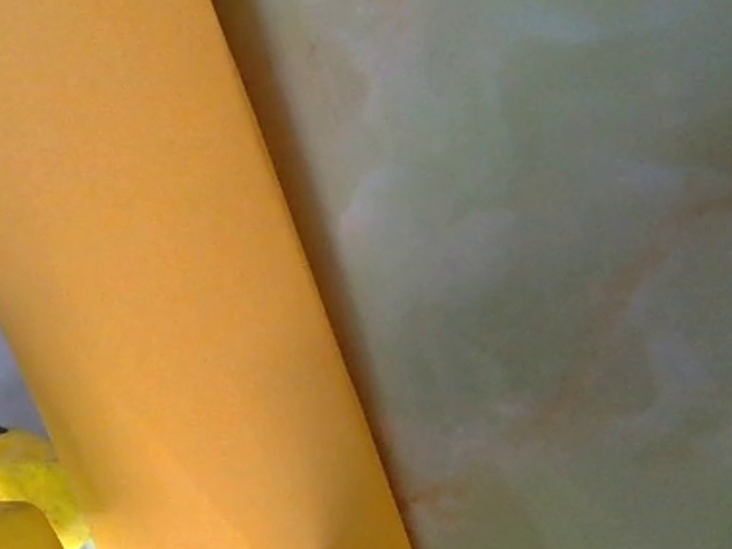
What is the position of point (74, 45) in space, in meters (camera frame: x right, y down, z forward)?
(-0.038, -0.029, 0.096)

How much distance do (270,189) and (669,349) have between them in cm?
4.1

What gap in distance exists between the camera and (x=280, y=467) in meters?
0.09

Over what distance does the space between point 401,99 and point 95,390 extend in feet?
0.30

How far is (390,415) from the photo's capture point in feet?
0.24

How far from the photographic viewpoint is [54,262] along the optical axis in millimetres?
126

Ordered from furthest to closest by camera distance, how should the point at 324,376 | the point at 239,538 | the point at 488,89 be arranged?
the point at 239,538 → the point at 324,376 → the point at 488,89

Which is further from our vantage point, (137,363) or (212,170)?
(137,363)

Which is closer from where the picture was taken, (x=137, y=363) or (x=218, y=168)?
(x=218, y=168)

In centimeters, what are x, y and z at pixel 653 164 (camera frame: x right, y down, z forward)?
(1.8, -0.7, 4.9)

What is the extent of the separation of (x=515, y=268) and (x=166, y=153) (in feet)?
0.16

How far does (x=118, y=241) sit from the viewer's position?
0.344 ft

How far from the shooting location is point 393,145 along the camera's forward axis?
0.06 meters

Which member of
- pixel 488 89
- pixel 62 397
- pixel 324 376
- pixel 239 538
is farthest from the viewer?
pixel 62 397

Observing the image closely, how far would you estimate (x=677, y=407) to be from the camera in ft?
0.17

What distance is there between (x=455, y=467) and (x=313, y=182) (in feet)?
0.10

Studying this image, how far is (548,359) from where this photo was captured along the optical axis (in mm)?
59

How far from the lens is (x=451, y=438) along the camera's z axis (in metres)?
0.07

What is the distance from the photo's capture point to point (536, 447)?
6.2 centimetres

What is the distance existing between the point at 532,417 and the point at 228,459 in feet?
0.17

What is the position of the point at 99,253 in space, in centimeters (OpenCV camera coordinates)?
(-4.0, -0.3, 11.1)

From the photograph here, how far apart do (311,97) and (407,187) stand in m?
0.01
